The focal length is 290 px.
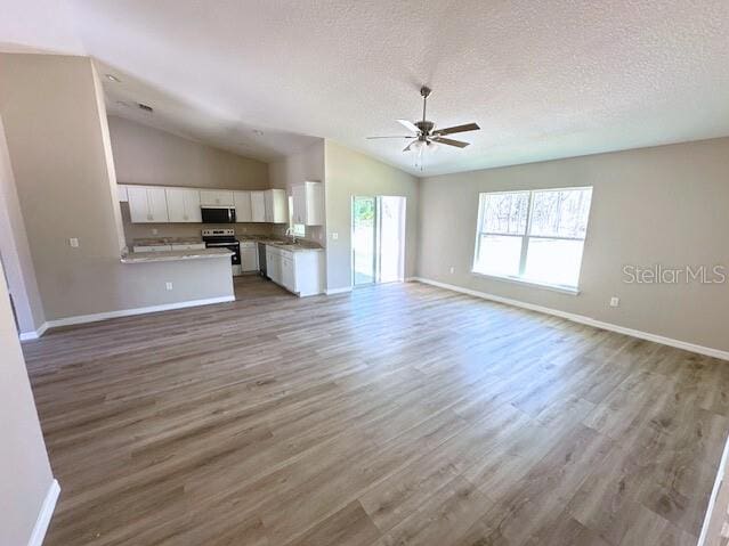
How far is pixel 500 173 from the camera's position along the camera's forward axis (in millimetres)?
5296

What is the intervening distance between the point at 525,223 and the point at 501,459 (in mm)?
4208

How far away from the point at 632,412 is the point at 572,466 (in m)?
1.04

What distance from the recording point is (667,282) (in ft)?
12.3

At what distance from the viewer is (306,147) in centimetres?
599

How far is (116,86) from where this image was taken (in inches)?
178

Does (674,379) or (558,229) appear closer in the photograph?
(674,379)

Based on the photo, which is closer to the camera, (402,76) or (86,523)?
(86,523)

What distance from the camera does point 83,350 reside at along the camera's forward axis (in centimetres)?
347

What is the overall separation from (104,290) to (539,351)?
608 centimetres

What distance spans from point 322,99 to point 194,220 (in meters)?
4.81

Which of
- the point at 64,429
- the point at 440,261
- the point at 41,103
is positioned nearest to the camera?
the point at 64,429

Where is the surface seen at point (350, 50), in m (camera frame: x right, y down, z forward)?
(-0.13, -2.03, 2.69)

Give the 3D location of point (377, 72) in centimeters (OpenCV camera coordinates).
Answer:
(12, -200, 295)

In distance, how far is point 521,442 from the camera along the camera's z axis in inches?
84.1

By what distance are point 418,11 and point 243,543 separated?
3.43 meters

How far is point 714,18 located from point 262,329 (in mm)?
4844

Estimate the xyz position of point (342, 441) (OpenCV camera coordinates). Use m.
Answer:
(-0.16, 1.22, 2.12)

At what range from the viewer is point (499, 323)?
4.45 metres

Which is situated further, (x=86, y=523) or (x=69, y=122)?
(x=69, y=122)

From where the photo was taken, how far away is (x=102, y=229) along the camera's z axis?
4.23m

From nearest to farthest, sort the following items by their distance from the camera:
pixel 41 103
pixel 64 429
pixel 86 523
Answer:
pixel 86 523 → pixel 64 429 → pixel 41 103

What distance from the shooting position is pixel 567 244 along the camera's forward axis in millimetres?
4636
